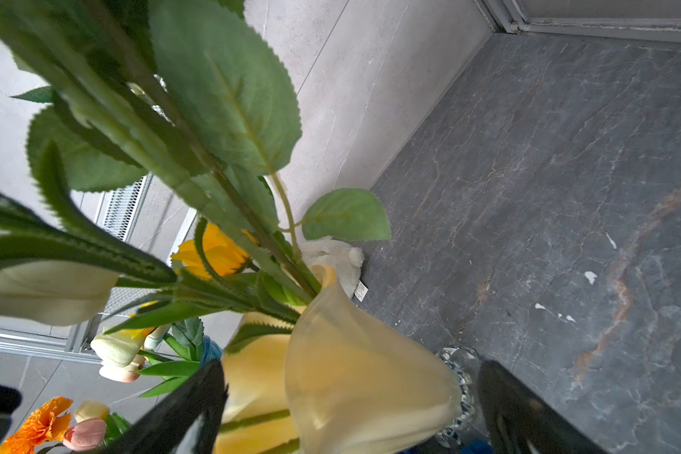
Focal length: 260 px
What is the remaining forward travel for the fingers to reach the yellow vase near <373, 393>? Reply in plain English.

The yellow vase near <373, 393>: 0.032 m.

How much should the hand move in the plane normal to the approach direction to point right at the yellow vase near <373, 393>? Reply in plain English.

Slide 0.009 m to the right and 0.064 m down.

